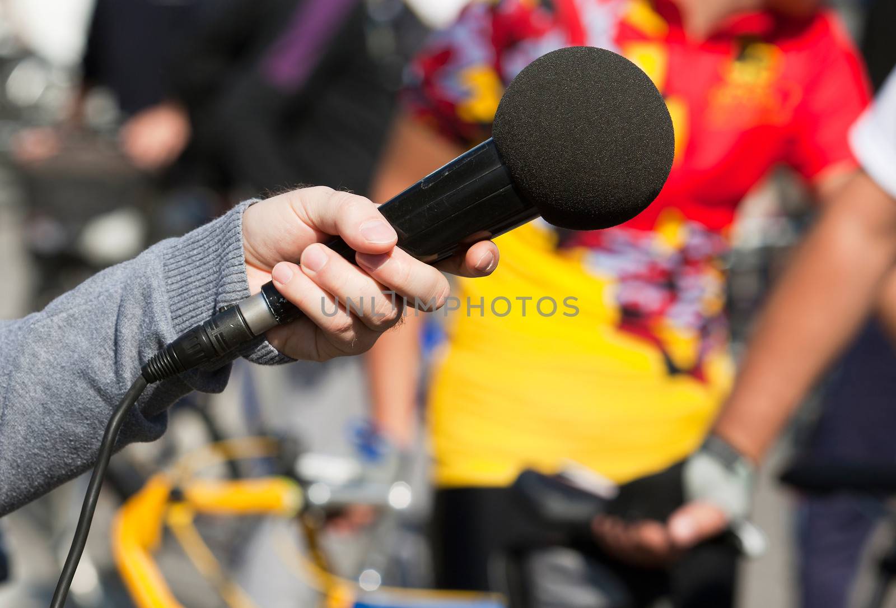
How broad is the microphone handle seen at (x=428, y=222)? Reply in plain English. About 32 mm, judging by the image.
What length does the microphone seen at (x=503, y=183) have? Reply in plain English. That's around 236 mm.
How far are the microphone seen at (x=503, y=183) and the microphone handle seen at (x=428, y=222) from each other? Reply in plain English. About 34 mm, straight-line.
